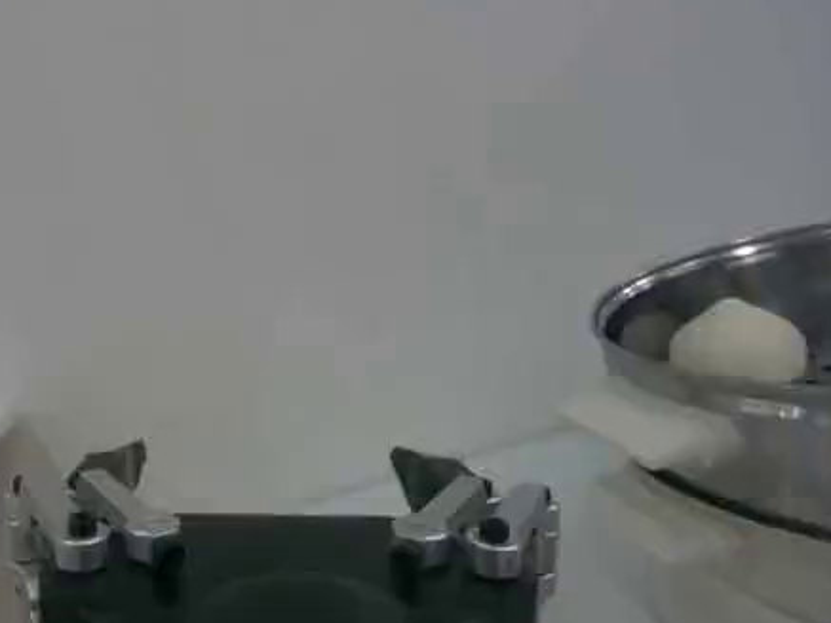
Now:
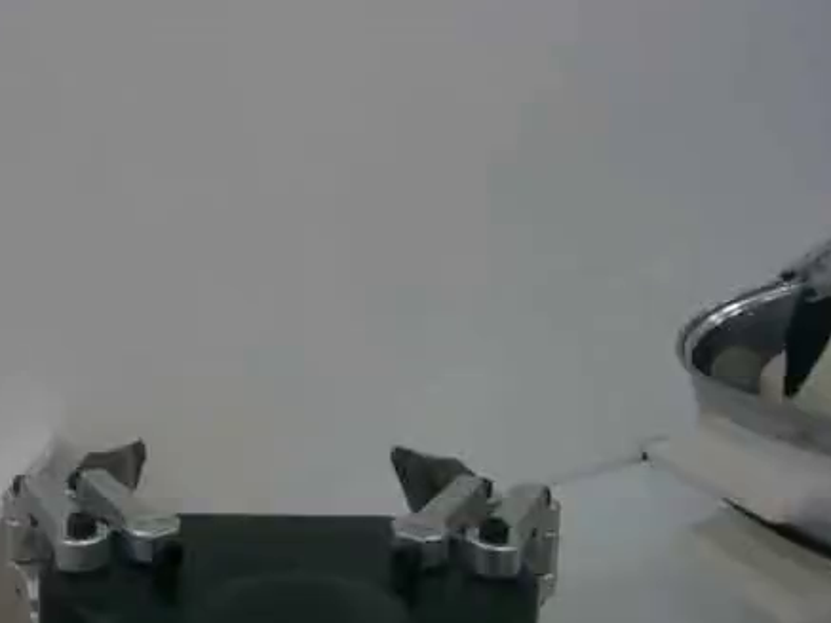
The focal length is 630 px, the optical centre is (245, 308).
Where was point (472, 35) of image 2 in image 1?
[418, 16]
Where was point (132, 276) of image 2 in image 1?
[86, 251]
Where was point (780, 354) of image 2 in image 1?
[687, 323]
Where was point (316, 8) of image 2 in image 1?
out of view
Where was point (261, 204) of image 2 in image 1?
[213, 180]
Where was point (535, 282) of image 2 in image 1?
[477, 257]
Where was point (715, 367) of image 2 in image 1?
[624, 335]
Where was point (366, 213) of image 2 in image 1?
[315, 190]
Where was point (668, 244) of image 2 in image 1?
[602, 221]
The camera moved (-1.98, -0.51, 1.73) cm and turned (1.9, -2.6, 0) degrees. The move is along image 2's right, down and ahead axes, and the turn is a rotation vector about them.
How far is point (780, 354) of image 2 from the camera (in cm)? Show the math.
Match in image 1: (687, 323)
Lens distortion: small
With the camera's turn undone = (687, 323) rotated by (-1.9, 2.6, 0) degrees = (732, 345)
Parallax in x = 732 - 780 = -48 px
Pixels from centre = 732 - 245 = 487 px
Depth = (focal length * move right - pixels from centre * move ahead) / parallax = (630 * (-1.98) - 487 * 1.73) / (-48) = (-1247.4 - 842.51) / (-48) = -2089.91 / (-48) = 43.5 cm
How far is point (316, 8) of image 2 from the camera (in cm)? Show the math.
Match in image 1: out of view, so can't triangulate
Estimated depth ≈ 63.2 cm
